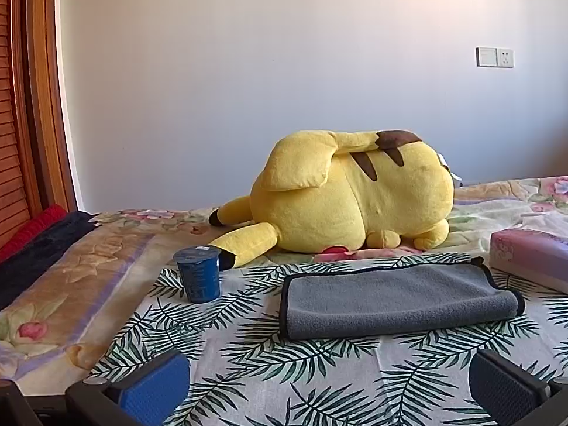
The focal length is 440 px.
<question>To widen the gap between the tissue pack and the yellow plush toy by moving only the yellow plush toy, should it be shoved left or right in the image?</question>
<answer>Left</answer>
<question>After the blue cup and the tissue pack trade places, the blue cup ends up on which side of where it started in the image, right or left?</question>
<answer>Right</answer>
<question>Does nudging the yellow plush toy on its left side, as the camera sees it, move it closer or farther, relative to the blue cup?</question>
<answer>Farther</answer>
